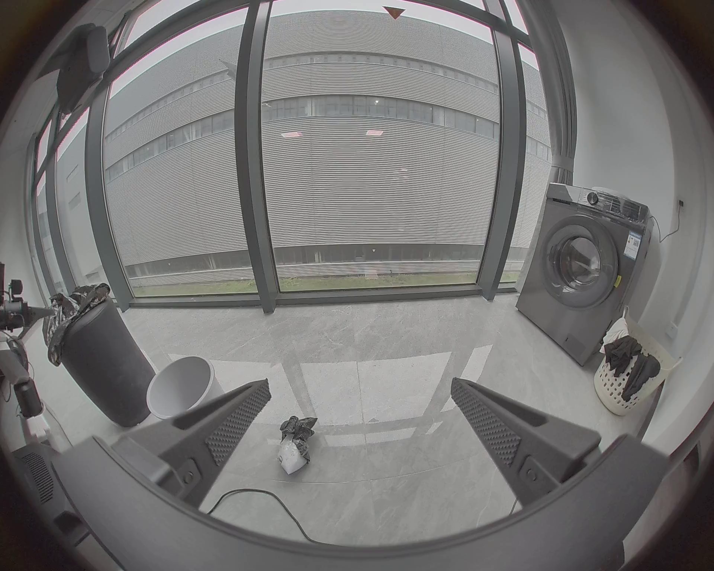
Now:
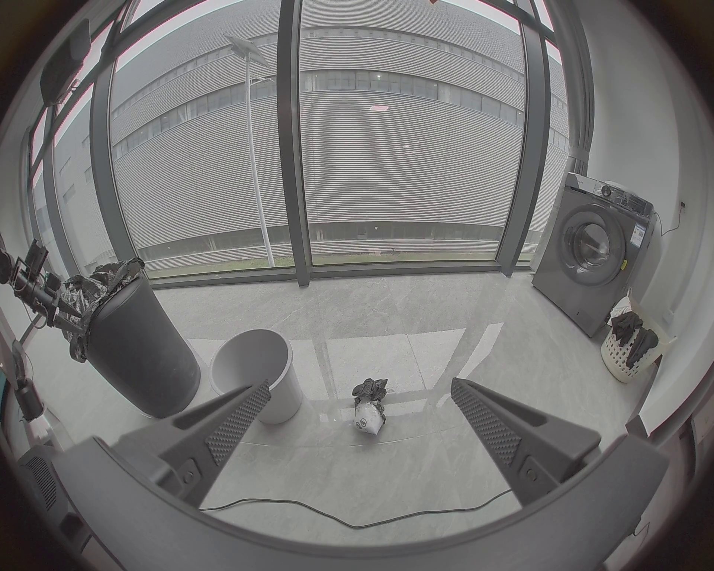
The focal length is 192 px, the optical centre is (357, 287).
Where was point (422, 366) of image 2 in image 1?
[366, 405]
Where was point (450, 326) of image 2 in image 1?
[410, 360]
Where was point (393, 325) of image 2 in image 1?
[346, 357]
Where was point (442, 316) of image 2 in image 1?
[403, 348]
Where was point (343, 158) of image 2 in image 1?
[302, 186]
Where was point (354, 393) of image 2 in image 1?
[281, 428]
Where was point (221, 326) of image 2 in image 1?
[186, 348]
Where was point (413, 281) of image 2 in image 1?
[380, 308]
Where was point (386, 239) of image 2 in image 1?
[352, 265]
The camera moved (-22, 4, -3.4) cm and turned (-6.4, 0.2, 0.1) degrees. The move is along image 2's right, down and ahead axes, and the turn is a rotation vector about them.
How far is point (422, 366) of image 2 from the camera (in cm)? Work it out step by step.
Match in image 1: (366, 405)
Lens distortion: too large to triangulate
Depth by eye ≈ 68.7 cm
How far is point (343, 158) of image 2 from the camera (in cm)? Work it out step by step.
Match in image 1: (302, 186)
Lens distortion: too large to triangulate
Depth by eye ≈ 90.0 cm
